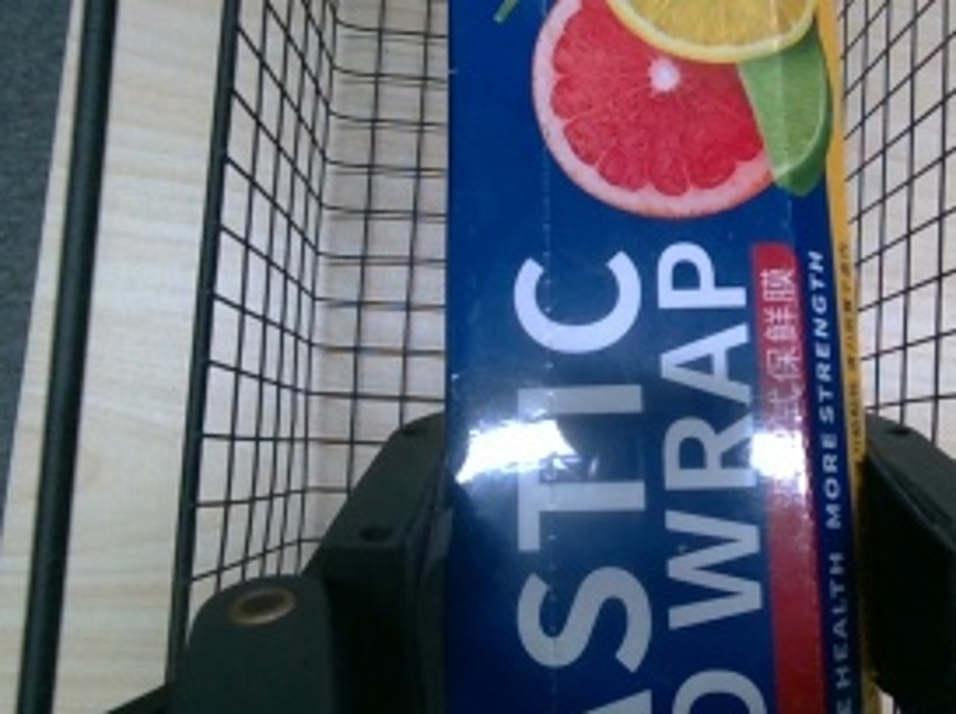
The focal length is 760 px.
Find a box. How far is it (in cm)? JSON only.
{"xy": [663, 701], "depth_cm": 6.9}
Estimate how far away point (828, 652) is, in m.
0.070
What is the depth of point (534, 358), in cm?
7.5
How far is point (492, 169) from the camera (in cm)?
7.8
